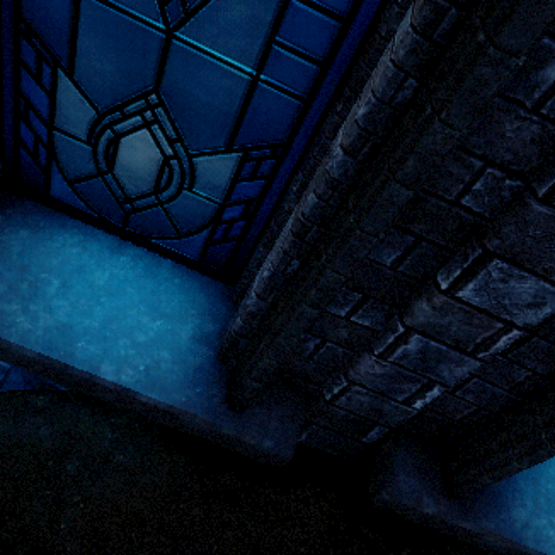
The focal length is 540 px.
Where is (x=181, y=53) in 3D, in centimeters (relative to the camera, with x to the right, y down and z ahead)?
(-37, -83, 218)

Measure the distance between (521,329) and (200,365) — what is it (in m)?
1.47

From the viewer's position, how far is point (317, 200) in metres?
1.95

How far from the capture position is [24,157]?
8.77ft

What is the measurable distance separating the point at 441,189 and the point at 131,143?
4.52 ft

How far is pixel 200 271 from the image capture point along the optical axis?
2.99m

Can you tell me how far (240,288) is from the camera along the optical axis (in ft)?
9.44

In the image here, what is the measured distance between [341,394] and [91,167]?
165cm

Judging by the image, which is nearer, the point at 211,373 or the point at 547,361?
the point at 547,361

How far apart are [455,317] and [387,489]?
1.09 meters

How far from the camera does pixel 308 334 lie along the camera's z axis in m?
2.55

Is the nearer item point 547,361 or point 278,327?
point 278,327

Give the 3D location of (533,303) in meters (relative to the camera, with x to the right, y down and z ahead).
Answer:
(0.94, 0.11, 2.07)

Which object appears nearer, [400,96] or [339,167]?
[400,96]

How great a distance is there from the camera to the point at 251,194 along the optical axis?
8.43 ft

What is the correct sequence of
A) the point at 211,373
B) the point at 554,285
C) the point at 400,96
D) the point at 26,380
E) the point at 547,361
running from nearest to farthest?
1. the point at 400,96
2. the point at 554,285
3. the point at 547,361
4. the point at 211,373
5. the point at 26,380

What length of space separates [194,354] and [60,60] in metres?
1.43

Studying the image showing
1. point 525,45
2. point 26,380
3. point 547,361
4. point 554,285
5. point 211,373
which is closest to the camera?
point 525,45

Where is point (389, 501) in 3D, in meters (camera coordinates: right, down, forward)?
(0.58, 1.18, 2.76)

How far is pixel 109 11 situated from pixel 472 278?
166cm

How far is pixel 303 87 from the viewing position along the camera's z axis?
2.18 m

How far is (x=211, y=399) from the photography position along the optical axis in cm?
264

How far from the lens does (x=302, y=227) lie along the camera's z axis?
6.70ft
